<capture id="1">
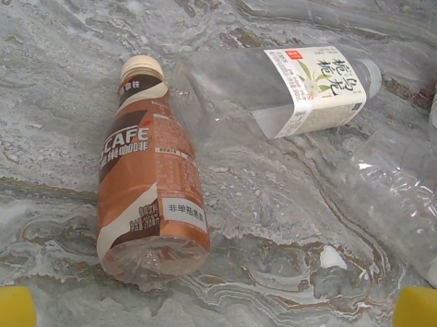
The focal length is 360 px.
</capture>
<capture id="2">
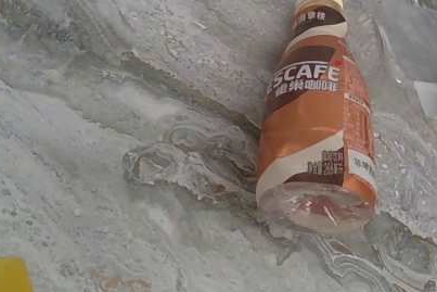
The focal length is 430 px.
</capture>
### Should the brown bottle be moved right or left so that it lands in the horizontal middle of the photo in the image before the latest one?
Right.

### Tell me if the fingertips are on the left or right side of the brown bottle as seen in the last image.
Left.

